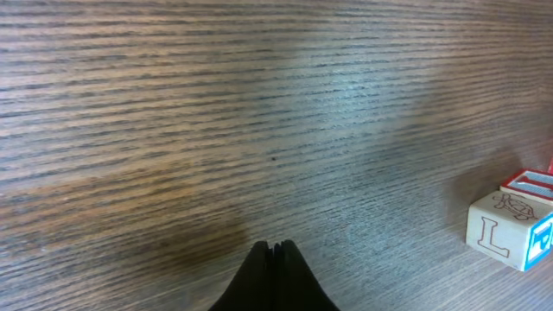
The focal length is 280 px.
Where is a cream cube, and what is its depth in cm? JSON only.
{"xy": [510, 227], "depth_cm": 15.0}
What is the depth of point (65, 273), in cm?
7.9
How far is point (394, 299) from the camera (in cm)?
15.7
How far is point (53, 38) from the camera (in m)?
0.067
